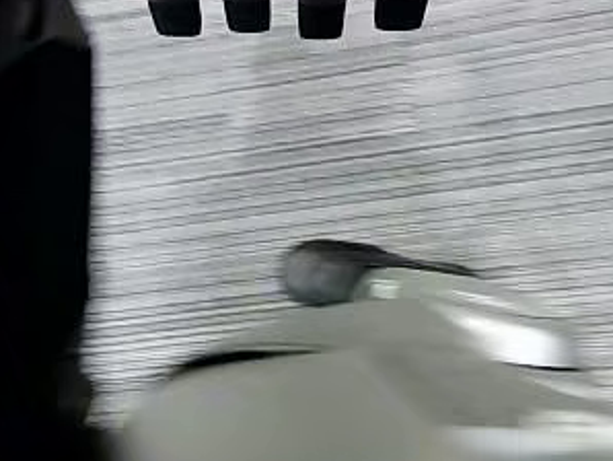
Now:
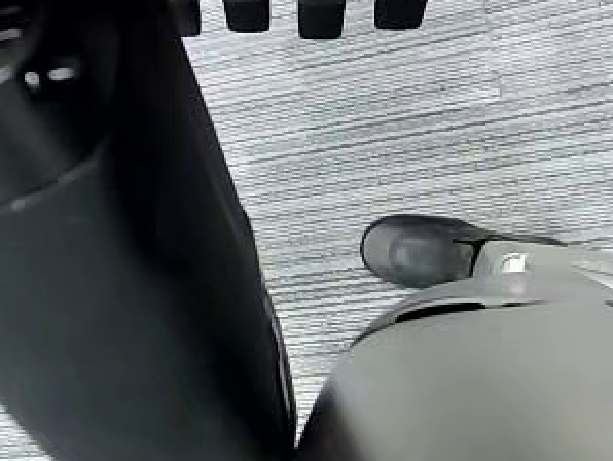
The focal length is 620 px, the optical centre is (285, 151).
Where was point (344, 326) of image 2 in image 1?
hidden
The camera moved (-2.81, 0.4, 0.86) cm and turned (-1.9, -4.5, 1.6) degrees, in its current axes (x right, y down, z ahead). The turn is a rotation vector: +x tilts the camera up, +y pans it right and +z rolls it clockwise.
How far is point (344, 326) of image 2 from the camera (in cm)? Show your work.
Match in image 1: hidden, so can't triangulate
Estimated depth ≈ 61.4 cm
